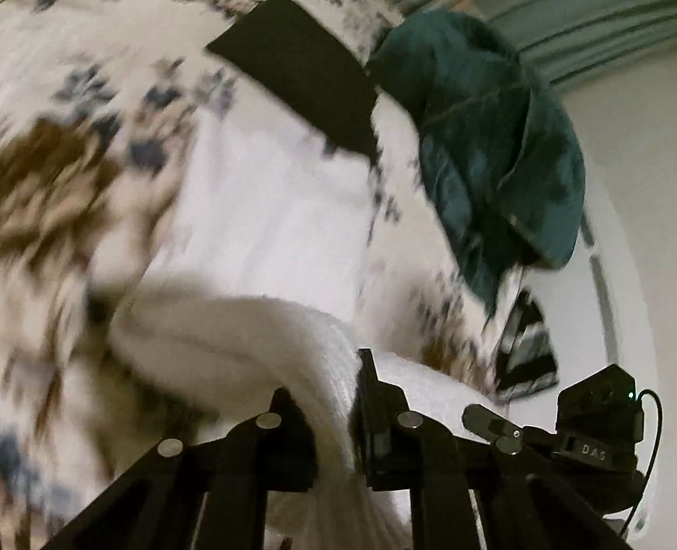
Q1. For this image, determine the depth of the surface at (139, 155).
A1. The camera is 9.4 inches from the surface at (139, 155).

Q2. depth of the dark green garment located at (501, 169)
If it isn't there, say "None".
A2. About 26.5 inches.

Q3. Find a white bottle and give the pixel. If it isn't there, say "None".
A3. None

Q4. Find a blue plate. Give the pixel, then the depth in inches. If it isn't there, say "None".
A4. None

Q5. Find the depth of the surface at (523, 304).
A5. That's 28.8 inches.

